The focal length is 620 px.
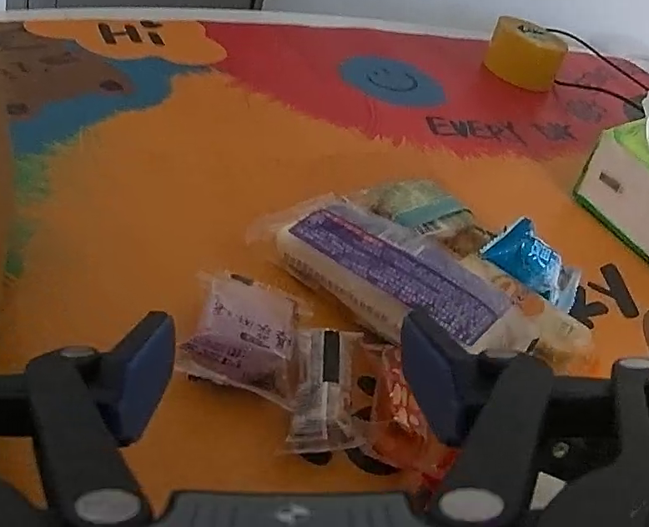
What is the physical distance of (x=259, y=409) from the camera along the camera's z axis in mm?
242

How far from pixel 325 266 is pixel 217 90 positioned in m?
0.20

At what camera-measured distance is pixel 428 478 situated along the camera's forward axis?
0.23 meters

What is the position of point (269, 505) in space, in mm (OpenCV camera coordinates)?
(-6, 26, 64)

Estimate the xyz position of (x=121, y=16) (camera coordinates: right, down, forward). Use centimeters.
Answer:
(-17.3, -20.7, 47.8)

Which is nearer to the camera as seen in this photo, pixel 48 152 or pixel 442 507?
pixel 442 507

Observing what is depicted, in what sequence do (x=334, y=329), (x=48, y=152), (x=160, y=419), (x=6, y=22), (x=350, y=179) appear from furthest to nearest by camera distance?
(x=6, y=22) > (x=350, y=179) > (x=48, y=152) > (x=334, y=329) > (x=160, y=419)

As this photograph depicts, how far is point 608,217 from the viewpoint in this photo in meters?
0.41

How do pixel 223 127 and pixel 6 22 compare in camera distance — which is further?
pixel 6 22

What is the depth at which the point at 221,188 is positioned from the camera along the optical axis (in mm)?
341

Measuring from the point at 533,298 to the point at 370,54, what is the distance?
32.4 cm

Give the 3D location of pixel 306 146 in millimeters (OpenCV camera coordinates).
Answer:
(-11, -75, 396)

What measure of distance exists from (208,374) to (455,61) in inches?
18.19

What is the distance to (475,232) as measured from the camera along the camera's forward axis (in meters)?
0.34

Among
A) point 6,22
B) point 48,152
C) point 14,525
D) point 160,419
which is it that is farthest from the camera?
point 6,22

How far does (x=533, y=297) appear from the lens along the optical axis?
0.29 meters

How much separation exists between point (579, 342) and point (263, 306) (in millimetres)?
150

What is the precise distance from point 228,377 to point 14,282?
10.8cm

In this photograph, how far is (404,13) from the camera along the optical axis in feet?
4.42

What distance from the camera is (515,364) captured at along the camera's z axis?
0.10 meters

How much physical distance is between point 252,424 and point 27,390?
156 mm

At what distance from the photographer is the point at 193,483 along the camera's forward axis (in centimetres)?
21.1

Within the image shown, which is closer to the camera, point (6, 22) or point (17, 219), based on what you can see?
point (17, 219)
